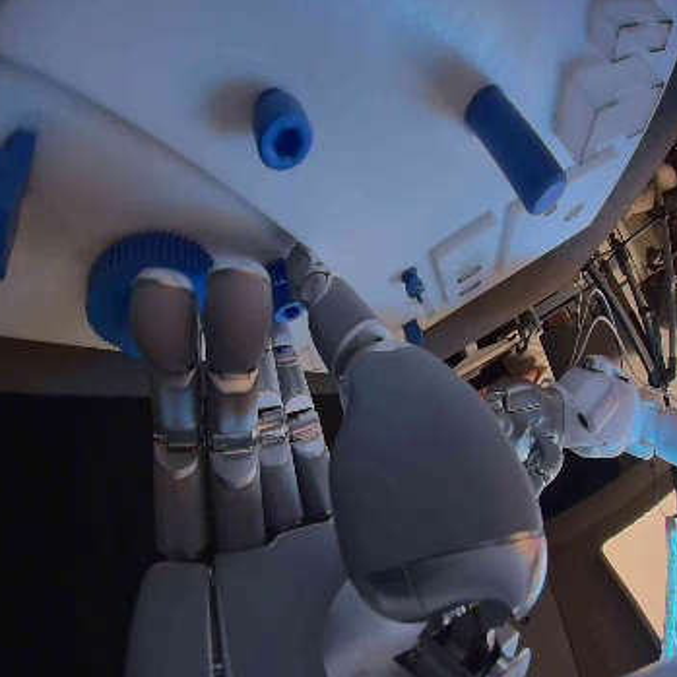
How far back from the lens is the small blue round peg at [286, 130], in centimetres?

The depth is 5.4 cm.

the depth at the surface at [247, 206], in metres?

Estimated at 0.092 m.

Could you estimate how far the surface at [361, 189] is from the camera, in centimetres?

Maybe 9.8 cm.

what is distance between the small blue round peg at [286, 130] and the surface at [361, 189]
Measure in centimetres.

They're about 5.0 cm apart.

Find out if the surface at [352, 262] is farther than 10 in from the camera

No

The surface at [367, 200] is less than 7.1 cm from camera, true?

No

